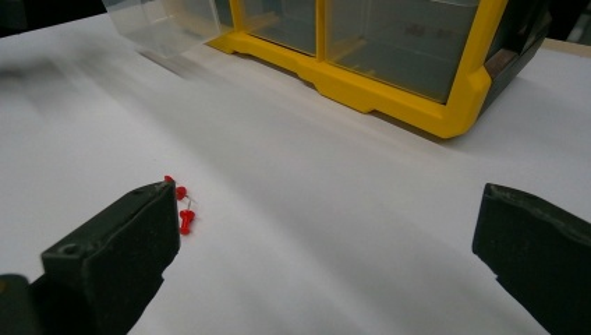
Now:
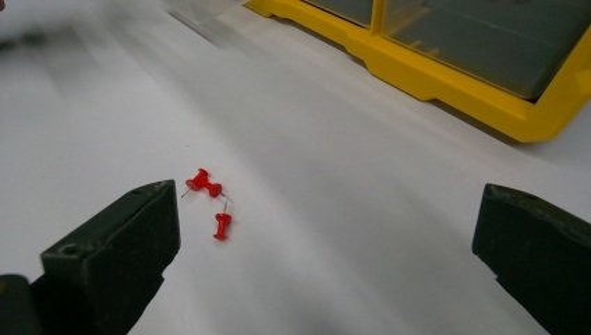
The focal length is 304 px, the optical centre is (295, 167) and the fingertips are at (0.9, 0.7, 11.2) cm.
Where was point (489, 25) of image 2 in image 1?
[414, 52]
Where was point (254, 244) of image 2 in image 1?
[218, 239]
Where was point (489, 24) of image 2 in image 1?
[414, 51]
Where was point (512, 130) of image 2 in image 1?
[435, 129]
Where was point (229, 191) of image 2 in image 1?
[192, 193]
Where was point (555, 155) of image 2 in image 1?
[469, 147]
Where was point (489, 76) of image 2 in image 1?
[413, 87]
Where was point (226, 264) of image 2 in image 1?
[190, 255]
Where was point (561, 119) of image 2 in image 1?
[465, 114]
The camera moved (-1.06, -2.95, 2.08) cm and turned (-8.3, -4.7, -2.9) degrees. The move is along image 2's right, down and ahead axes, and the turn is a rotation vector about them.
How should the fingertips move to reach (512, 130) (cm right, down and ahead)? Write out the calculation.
Match in image 1: (435, 129)
Lens distortion: small
With the camera's turn undone = (435, 129) rotated by (8.3, 4.7, 2.9) degrees = (474, 89)
Disparity in y = 89 - 130 = -41 px
Pixels from centre = 89 - 167 = -78 px
Depth = (focal length · move down - pixels from centre · move ahead) / disparity = (304 · (-2.95) - (-78) · 2.08) / (-41) = (-896.8 - (-162.24)) / (-41) = -734.56 / (-41) = 17.9 cm
Right of the camera = (x - centre x) · depth / focal length = (512 - 295) · 17.9 / 304 = 12.8 cm
Down from the camera = (y - centre y) · depth / focal length = (130 - 167) · 17.9 / 304 = -2.2 cm
From the fingertips = (right, down, depth) - fingertips = (12.8, -2.2, 17.9) - (0.9, 0.7, 11.2) = (11.9, -2.9, 6.7) cm
Between the fingers? no
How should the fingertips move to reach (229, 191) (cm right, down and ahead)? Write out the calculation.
Match in image 1: (192, 193)
Lens distortion: small
With the camera's turn undone = (192, 193) rotated by (8.3, 4.7, 2.9) degrees = (219, 144)
Disparity in y = 144 - 191 = -47 px
Pixels from centre = 144 - 167 = -23 px
Depth = (focal length · move down - pixels from centre · move ahead) / disparity = (304 · (-2.95) - (-23) · 2.08) / (-47) = (-896.8 - (-47.84)) / (-47) = -848.96 / (-47) = 18.1 cm
Right of the camera = (x - centre x) · depth / focal length = (229 - 295) · 18.1 / 304 = -3.9 cm
Down from the camera = (y - centre y) · depth / focal length = (191 - 167) · 18.1 / 304 = 1.4 cm
From the fingertips = (right, down, depth) - fingertips = (-3.9, 1.4, 18.1) - (0.9, 0.7, 11.2) = (-4.8, 0.7, 6.9) cm
Between the fingers? no
